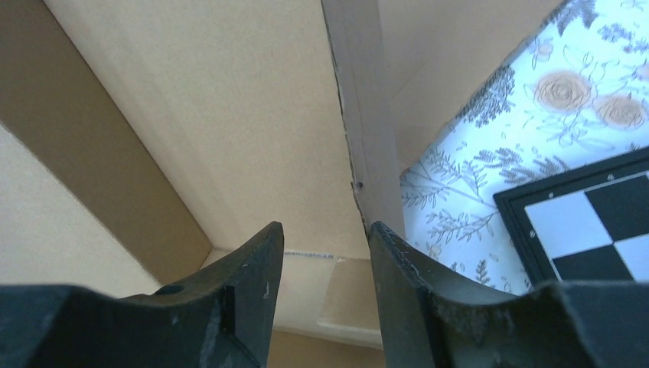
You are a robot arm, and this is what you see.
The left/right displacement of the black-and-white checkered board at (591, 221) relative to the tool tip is 7 inches right.
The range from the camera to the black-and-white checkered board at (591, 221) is 8 inches.
